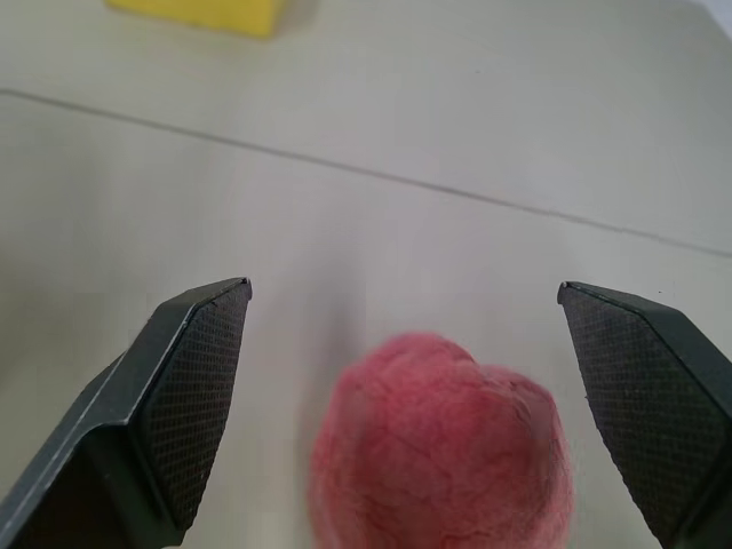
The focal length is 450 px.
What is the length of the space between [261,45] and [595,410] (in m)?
0.267

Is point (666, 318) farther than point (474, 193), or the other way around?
point (474, 193)

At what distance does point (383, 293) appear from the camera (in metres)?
0.171

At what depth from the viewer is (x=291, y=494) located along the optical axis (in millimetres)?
110

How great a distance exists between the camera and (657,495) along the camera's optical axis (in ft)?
0.221

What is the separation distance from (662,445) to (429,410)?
0.156 feet

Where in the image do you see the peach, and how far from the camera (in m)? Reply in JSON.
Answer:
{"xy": [440, 440], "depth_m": 0.098}

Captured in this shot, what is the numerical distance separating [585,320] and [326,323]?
0.086 metres

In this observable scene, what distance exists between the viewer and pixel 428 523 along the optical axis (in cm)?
9.3

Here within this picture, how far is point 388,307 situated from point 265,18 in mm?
191

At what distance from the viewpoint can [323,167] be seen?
21.9 cm

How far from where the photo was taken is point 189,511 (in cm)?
6.8

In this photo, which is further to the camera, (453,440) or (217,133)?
(217,133)

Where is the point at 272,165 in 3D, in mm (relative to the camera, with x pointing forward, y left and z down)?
(213, 41, -50)

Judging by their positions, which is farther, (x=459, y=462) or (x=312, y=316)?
(x=312, y=316)

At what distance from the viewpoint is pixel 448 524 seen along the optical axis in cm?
9.1

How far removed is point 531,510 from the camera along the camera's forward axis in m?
0.093

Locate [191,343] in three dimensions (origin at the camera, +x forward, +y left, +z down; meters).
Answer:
(0.070, 0.026, 0.011)
